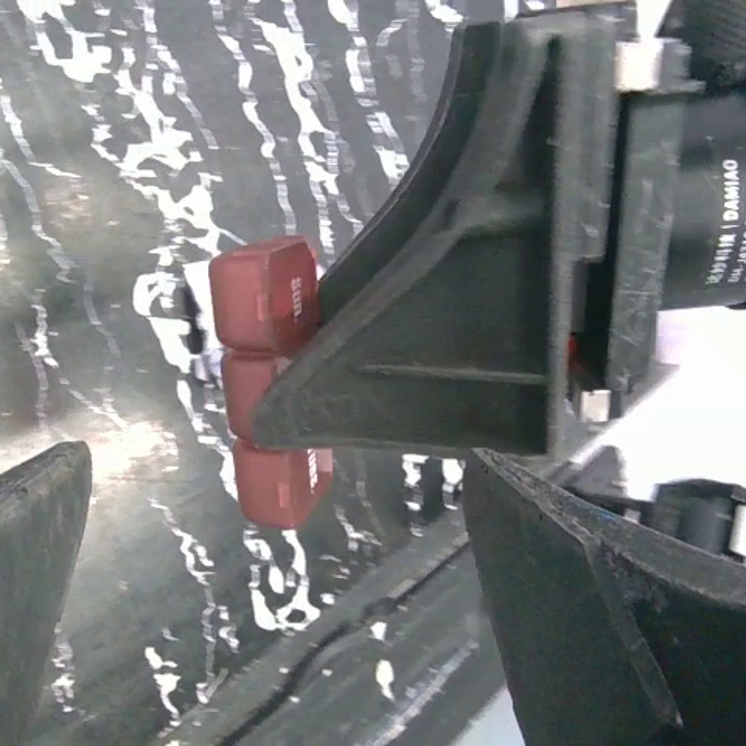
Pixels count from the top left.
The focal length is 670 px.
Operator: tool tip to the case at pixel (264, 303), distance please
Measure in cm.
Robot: 5.0
